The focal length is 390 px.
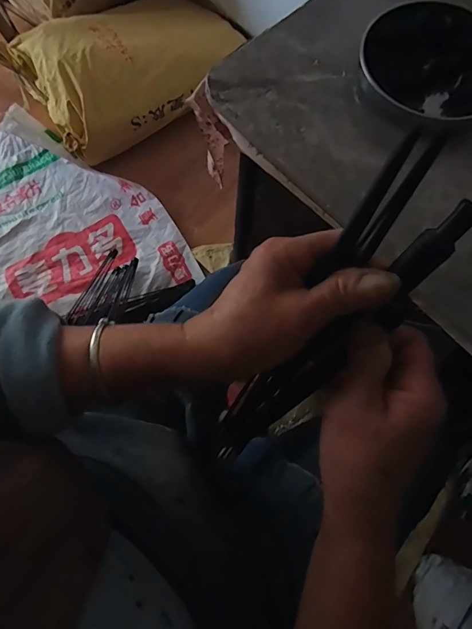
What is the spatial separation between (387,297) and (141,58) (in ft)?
4.00

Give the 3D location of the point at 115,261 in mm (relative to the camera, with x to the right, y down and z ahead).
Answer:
(-359, -161, 1150)

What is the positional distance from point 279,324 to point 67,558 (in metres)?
0.16

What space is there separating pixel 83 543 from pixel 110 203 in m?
1.15

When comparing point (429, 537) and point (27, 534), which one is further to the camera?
point (429, 537)

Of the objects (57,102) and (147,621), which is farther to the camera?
(57,102)

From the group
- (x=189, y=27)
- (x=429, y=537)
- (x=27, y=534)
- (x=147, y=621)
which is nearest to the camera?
(x=27, y=534)

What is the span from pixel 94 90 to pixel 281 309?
1.15 meters

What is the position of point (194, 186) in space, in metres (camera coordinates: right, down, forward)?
(-0.138, -0.418, 1.251)

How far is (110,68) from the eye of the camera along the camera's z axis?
3.538ft

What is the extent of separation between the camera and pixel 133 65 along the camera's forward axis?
3.611 feet

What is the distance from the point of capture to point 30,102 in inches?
47.23

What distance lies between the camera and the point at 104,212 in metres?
1.21

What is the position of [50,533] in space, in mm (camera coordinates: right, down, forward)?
(-95, 110, 204)

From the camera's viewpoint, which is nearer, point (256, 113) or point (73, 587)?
point (73, 587)

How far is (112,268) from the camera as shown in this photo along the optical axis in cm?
114.4

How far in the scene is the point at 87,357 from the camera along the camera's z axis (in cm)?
24.0

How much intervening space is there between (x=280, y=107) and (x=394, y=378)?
285 millimetres

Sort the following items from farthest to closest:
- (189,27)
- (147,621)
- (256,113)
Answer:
1. (189,27)
2. (256,113)
3. (147,621)

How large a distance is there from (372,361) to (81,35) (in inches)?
50.87

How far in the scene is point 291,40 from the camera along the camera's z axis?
1.314 ft

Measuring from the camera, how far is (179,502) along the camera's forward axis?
1.180 ft

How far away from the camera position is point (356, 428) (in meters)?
0.22
